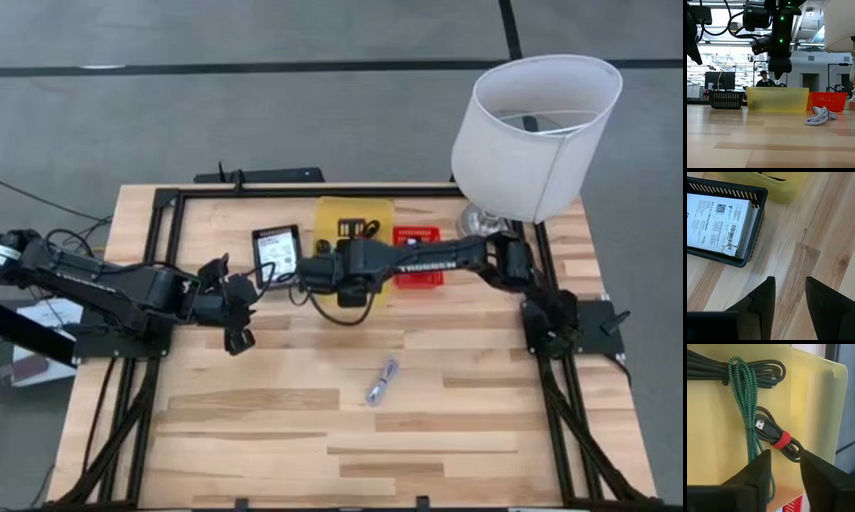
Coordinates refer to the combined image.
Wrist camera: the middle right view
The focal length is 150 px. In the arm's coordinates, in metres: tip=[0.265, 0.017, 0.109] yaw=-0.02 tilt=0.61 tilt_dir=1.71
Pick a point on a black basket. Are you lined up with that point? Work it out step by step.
Black basket: pixel (755, 227)
Spot straight below the gripper: (793, 290)
Error right in the image: about -0.048 m
Error up in the image: about 0.081 m
Image right, in the arm's axes = (cos(yaw), sin(yaw)) = (cos(-0.02), sin(-0.02)) = (1.000, -0.020)
Image up, in the arm's axes = (-sin(yaw), cos(yaw)) = (0.020, 1.000)
Move = error right * image right + error up * image up = -0.048 * (1.000, -0.020) + 0.081 * (0.020, 1.000) = (-0.046, 0.082) m
Goal = tip + move = (0.265, 0.017) + (-0.046, 0.082) = (0.219, 0.099) m
Length of the move = sqrt((-0.046)^2 + 0.082^2) = 0.094 m
Lined up (within 0.02 m)? 0.094 >= 0.02, so no
